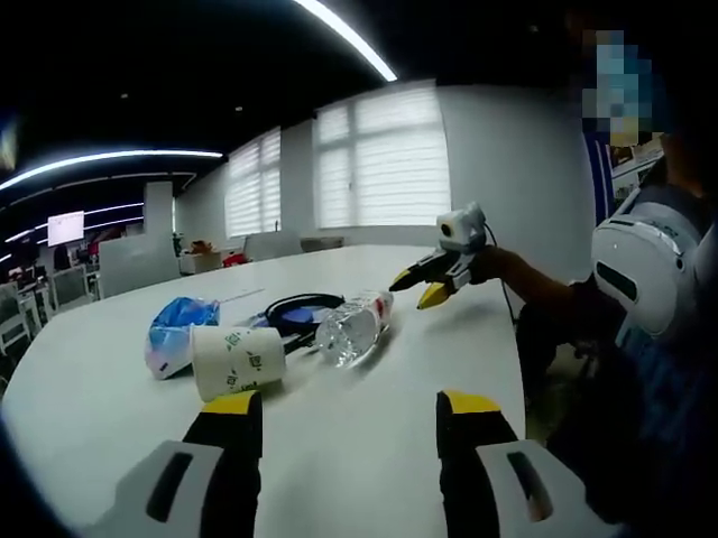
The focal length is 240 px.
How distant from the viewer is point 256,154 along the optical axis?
3258 mm

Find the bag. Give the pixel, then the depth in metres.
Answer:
(172, 331), 0.192 metres

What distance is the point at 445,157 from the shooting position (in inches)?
79.20

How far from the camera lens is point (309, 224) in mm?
2966

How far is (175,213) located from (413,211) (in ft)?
20.50

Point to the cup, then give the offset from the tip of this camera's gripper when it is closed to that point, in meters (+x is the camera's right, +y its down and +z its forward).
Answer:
(238, 360), offset (-0.096, 0.011, 0.048)

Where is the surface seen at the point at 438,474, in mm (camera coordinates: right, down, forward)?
(50, 119, 108)

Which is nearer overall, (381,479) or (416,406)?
(381,479)

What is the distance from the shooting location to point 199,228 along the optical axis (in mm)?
4551

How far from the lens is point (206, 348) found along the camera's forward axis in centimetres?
15.9

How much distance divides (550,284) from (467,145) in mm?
2151

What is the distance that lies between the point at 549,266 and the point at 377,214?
1.88 meters

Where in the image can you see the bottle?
[349,326]

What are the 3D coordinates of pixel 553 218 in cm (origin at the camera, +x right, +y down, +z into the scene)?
(179.8, -61.9, 157.1)

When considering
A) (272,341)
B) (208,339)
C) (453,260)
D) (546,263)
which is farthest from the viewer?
(546,263)

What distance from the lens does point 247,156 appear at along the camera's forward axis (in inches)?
132.79

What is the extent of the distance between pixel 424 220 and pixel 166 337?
2.39 meters

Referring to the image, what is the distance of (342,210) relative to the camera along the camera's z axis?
2.73m

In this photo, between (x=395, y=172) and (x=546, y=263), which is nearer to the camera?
(x=546, y=263)

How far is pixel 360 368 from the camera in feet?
0.79
